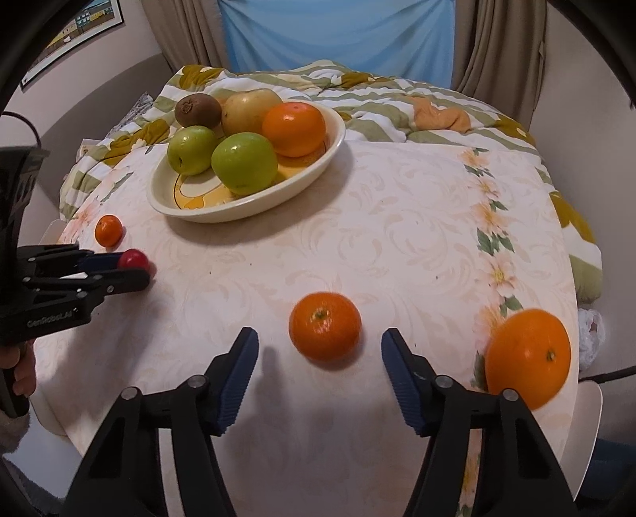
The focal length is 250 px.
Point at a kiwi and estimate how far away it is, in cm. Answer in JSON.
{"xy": [197, 108], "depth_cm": 18.3}
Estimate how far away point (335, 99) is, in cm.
72.0
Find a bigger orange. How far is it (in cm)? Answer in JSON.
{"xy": [325, 323], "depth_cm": 11.1}
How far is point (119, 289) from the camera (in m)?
0.133
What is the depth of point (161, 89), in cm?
96.7
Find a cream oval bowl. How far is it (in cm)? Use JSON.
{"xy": [159, 193], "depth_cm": 19.0}
